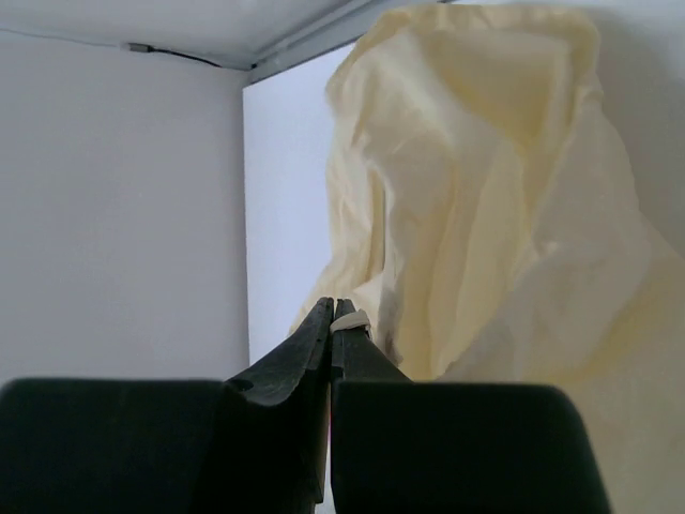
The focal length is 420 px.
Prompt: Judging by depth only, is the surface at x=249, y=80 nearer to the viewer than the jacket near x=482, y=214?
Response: No

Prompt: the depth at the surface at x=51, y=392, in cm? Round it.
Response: 3 cm

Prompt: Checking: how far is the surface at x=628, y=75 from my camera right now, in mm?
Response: 225 mm

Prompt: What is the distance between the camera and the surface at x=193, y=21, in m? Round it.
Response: 0.53 m

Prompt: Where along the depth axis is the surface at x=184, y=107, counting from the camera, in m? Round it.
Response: 0.69 m

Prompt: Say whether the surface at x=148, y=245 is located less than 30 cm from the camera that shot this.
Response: No

